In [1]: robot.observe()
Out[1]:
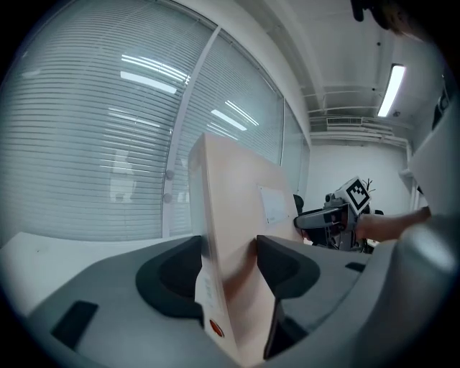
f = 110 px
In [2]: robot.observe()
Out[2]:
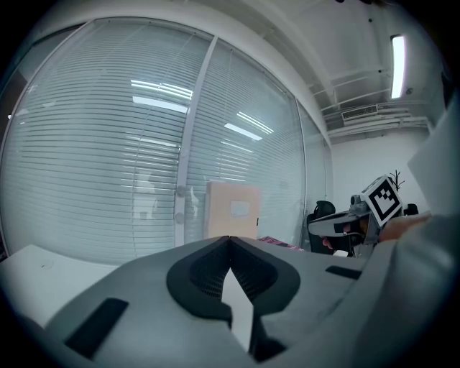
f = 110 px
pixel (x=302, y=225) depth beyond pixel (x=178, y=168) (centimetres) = 58
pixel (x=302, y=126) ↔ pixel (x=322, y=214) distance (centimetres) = 99
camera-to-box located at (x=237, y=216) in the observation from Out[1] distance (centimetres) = 10
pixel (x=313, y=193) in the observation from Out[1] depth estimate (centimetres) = 254
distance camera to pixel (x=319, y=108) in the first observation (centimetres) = 206
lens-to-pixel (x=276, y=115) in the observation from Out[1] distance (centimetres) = 102
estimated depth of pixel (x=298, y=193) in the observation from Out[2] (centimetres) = 88
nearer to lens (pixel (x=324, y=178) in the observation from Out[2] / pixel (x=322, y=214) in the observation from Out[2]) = pixel (x=322, y=214) in the observation from Out[2]
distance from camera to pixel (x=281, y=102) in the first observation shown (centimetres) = 112
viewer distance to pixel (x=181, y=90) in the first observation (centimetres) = 39
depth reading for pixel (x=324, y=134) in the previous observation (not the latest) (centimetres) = 224
